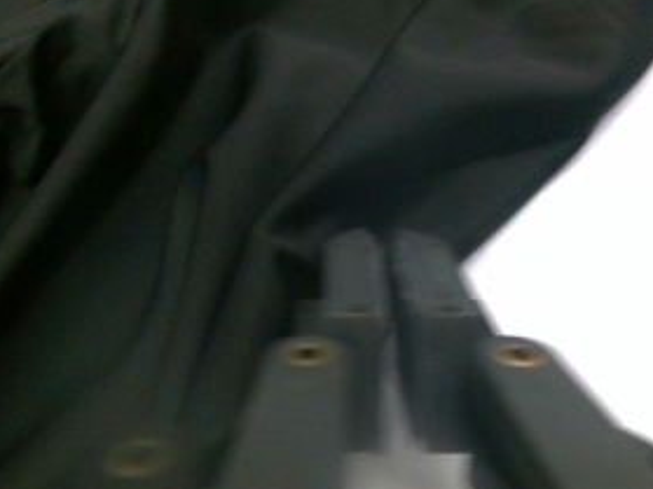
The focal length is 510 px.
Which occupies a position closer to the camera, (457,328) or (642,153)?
(457,328)

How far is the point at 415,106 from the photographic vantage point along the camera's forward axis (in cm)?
12.6

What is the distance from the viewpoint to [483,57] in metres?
0.138

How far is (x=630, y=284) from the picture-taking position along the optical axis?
0.115 meters

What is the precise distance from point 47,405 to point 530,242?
3.95 inches

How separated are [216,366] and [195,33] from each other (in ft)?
0.312

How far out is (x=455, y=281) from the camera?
8.2 centimetres

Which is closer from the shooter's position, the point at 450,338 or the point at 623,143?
the point at 450,338

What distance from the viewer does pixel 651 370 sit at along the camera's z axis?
0.105m

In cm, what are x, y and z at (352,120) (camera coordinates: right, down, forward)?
(0.6, -3.1, 12.6)

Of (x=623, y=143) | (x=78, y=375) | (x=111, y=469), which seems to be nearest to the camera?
(x=111, y=469)

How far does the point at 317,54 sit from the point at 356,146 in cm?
3.7

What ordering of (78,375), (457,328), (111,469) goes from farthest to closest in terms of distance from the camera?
1. (78,375)
2. (457,328)
3. (111,469)

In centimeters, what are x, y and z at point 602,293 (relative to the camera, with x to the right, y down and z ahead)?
(6.3, 1.1, 11.4)

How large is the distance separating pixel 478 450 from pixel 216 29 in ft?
0.432

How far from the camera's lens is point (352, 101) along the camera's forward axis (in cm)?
13.2

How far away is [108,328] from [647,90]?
0.484 feet

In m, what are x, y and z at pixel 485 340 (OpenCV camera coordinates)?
(0.022, 0.013, 0.071)

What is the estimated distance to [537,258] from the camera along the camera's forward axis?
110mm

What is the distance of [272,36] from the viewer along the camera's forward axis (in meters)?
0.147

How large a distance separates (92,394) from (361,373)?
0.056 meters

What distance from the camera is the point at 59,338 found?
103 millimetres

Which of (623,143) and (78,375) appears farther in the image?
(623,143)
